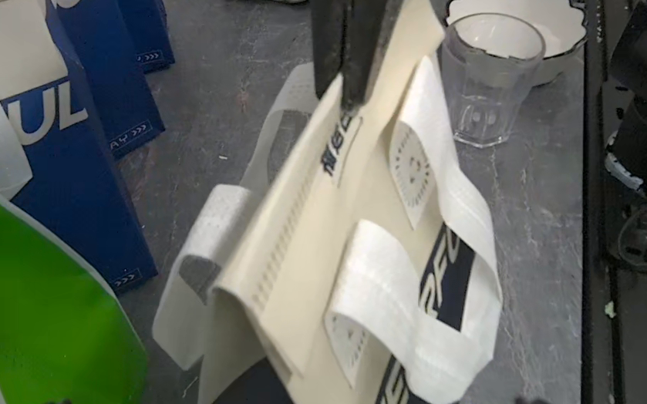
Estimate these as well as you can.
Depth to pixel <11, 69>, please. A rough figure will do. Spell it out.

twenty-seven centimetres

Estimate how far from the lens pixel <620, 155> is. A rough figure will do. Spell it out.

forty-four centimetres

Pixel <184, 61> is how far from the camera? A rough figure will do. Spell it out.

sixty centimetres

